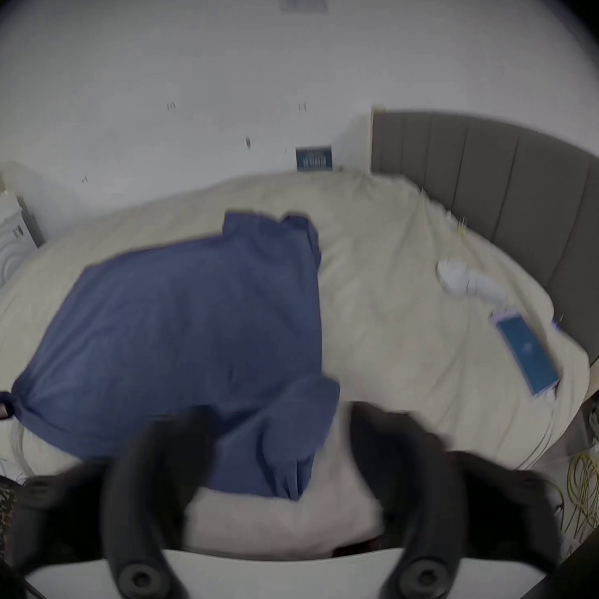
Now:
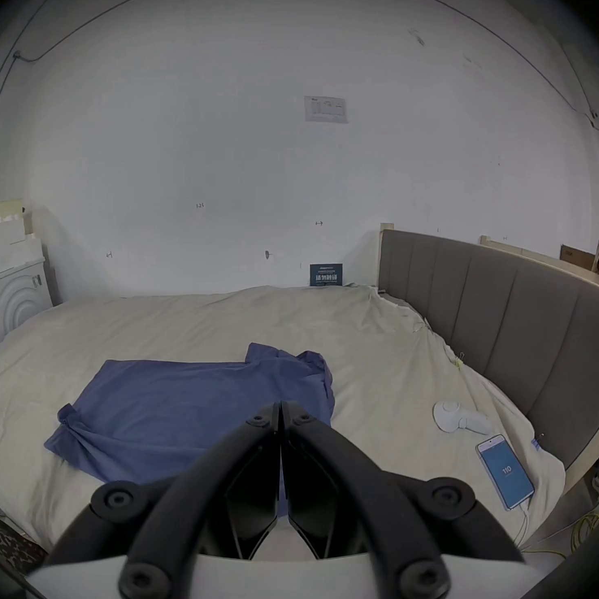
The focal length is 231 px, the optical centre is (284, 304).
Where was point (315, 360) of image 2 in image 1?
[298, 219]
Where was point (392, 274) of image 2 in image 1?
[385, 155]
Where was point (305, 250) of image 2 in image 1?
[289, 134]
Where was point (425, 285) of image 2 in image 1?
[420, 158]
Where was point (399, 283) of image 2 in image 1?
[393, 163]
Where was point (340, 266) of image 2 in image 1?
[329, 149]
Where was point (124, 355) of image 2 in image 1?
[101, 258]
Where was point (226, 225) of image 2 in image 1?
[201, 119]
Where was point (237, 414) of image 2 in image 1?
[213, 279]
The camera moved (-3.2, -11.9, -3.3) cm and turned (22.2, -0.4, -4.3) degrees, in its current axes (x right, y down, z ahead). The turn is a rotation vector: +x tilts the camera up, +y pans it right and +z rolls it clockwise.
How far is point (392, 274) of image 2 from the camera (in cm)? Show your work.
In image 1: (385, 155)
Lens distortion: too large to triangulate
Depth by eye ≈ 95.3 cm
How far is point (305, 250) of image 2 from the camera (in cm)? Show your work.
In image 1: (289, 134)
Lens distortion: too large to triangulate
Depth by eye ≈ 118.6 cm
